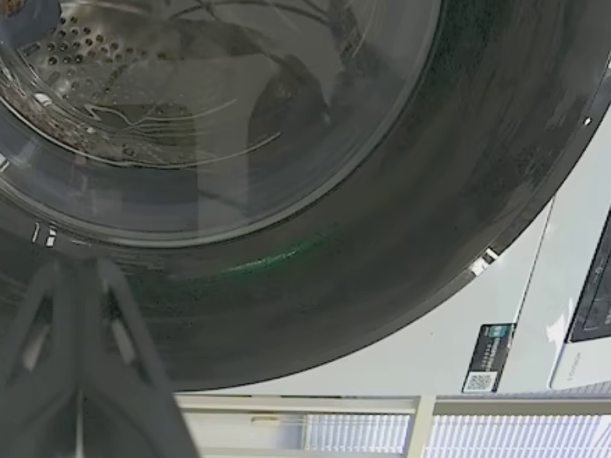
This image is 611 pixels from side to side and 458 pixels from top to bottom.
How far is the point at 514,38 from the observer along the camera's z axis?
34.4 centimetres

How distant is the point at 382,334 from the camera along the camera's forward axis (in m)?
0.418

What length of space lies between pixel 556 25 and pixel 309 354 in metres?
0.209

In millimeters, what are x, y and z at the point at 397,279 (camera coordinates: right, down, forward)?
(46, 26, 397)

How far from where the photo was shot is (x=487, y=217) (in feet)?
1.260

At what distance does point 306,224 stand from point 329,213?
0.013m

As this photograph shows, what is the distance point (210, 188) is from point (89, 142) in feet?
0.247

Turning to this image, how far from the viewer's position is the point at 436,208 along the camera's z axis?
0.383 meters

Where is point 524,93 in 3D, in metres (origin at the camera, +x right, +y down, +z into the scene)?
(0.099, -0.064, 0.356)

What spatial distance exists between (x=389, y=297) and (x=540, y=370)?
0.507 feet

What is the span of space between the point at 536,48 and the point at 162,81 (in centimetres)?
18.2

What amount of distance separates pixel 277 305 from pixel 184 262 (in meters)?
0.057

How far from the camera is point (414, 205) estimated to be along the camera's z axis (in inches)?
15.07

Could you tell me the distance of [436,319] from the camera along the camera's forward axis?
469mm

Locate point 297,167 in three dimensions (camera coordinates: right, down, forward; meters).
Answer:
(-0.005, -0.034, 0.393)

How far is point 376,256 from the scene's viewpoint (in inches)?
15.47

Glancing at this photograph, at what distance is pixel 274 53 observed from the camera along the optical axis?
1.220 feet

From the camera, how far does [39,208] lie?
0.368 meters
